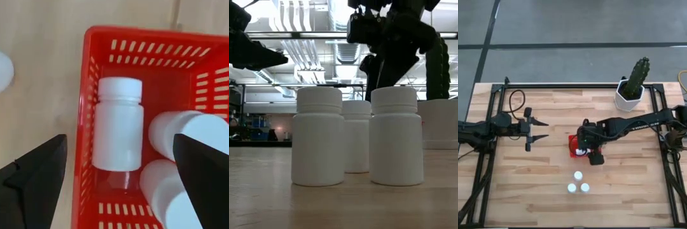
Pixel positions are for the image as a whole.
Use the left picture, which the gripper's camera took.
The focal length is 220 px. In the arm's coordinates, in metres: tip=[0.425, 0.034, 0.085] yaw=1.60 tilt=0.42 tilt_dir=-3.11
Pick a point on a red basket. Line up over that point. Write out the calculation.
Red basket: pixel (159, 44)
Where the gripper would land: (119, 137)
Error right in the image ≈ 0.029 m
Error up in the image ≈ 0.068 m
Image right, in the arm's axes = (cos(yaw), sin(yaw)) = (cos(1.60), sin(1.60)) = (-0.029, 1.000)
Image up, in the arm's axes = (-sin(yaw), cos(yaw)) = (-1.000, -0.029)
Move = error right · image right + error up · image up = 0.029 · (-0.029, 1.000) + 0.068 · (-1.000, -0.029) = (-0.069, 0.027) m
New position = tip + move = (0.425, 0.034) + (-0.069, 0.027) = (0.356, 0.061) m
Length of the move = √((-0.069)² + 0.027²) = 0.074 m
Lined up before moving (within 0.02 m)? 0.074 ≥ 0.02, so no
